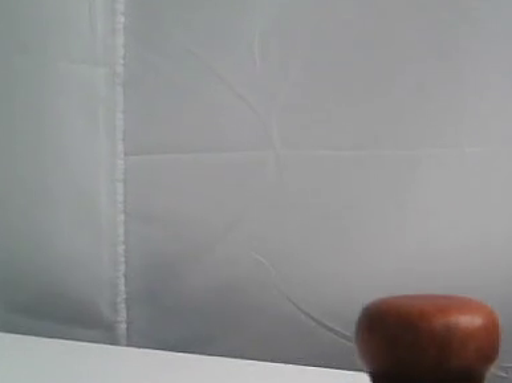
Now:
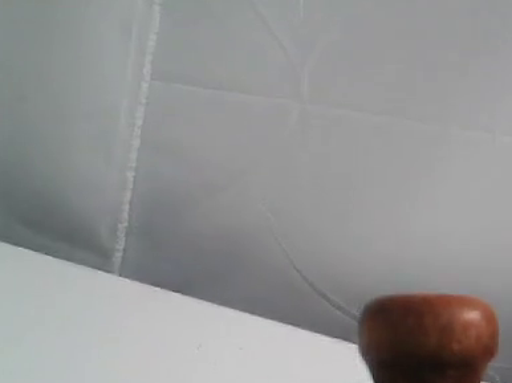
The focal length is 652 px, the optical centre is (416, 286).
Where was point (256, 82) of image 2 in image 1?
[225, 139]
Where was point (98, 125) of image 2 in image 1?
[83, 206]
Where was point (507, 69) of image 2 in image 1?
[460, 82]
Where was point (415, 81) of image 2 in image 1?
[375, 110]
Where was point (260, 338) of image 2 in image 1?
out of view
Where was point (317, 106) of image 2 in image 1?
[286, 151]
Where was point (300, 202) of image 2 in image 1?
[287, 244]
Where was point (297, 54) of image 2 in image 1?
[259, 105]
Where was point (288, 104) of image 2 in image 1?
[258, 153]
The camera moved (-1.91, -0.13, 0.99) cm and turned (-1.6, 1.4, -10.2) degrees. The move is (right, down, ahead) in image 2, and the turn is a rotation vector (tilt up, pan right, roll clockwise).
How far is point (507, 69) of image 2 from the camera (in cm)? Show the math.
Same point in image 1: (460, 82)
Lens distortion: small
Corrected for the turn = (460, 82) rotated by (1.6, -1.4, 10.2) degrees = (482, 72)
Parallax in x = 482 - 507 = -25 px
Pixels from centre = 482 - 416 = 66 px
Depth = (focal length * move right - pixels from centre * move ahead) / parallax = (652 * (-1.91) - 66 * 0.99) / (-25) = (-1245.32 - 65.34) / (-25) = -1310.66 / (-25) = 52.4 cm
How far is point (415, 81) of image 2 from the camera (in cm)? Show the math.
Same point in image 1: (375, 110)
Lens distortion: small
Corrected for the turn = (375, 110) rotated by (1.6, -1.4, 10.2) degrees = (392, 84)
Parallax in x = 392 - 415 = -23 px
Pixels from centre = 392 - 416 = -24 px
Depth = (focal length * move right - pixels from centre * move ahead) / parallax = (652 * (-1.91) - (-24) * 0.99) / (-23) = (-1245.32 - (-23.76)) / (-23) = -1221.56 / (-23) = 53.1 cm
